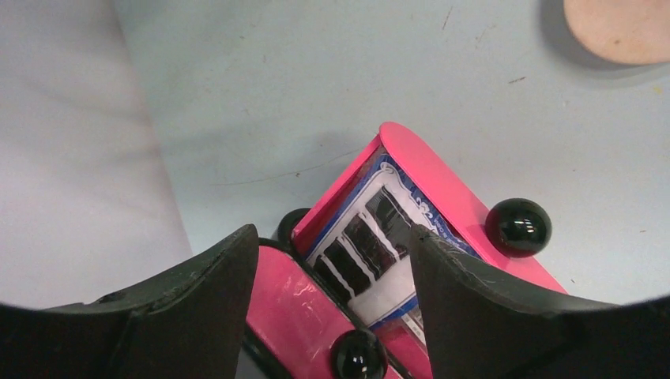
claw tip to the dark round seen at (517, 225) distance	92 mm.
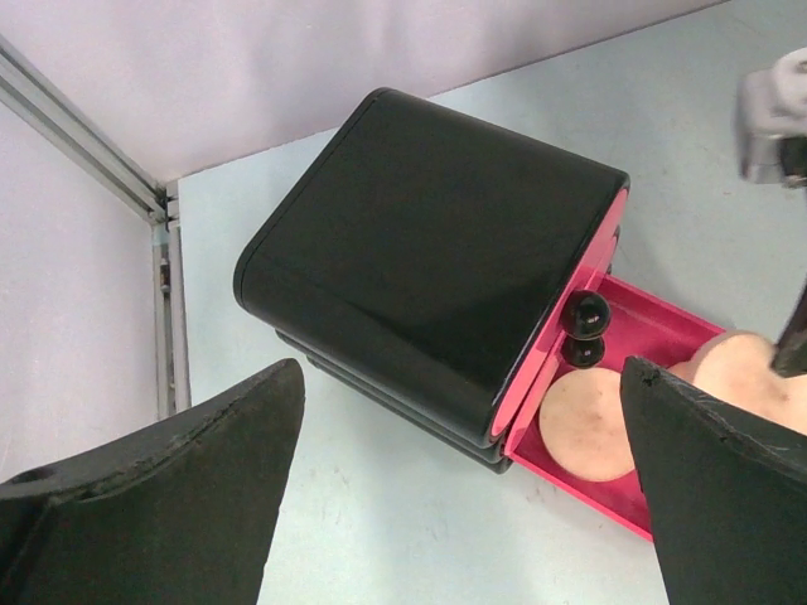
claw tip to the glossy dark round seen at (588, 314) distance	188 mm.
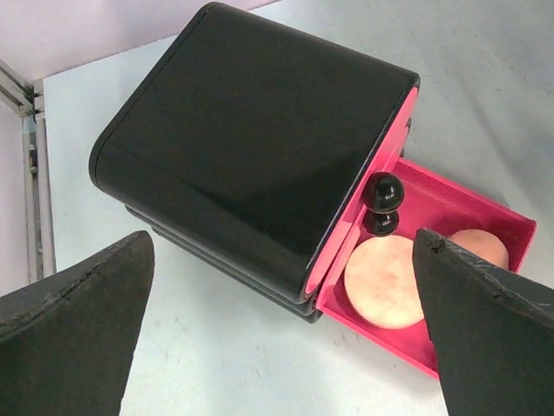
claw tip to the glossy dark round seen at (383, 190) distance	182 mm.
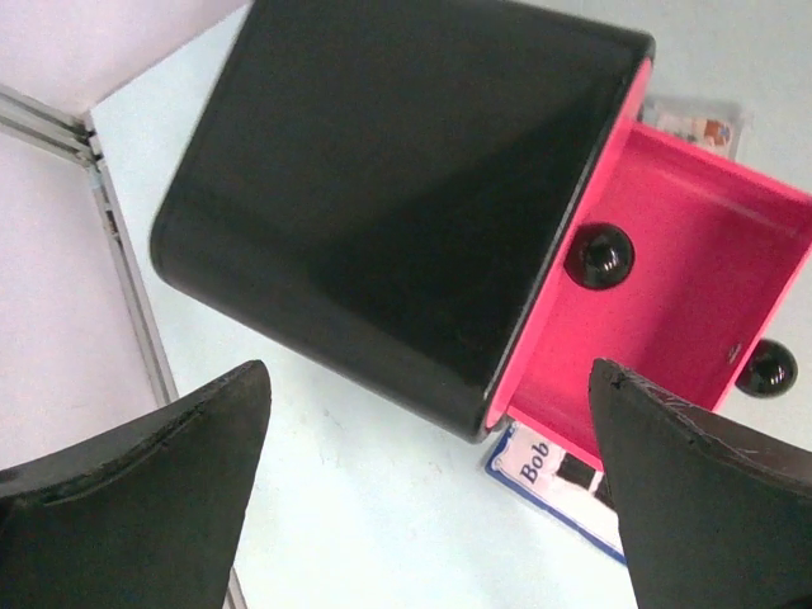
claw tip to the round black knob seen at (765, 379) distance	203 mm.
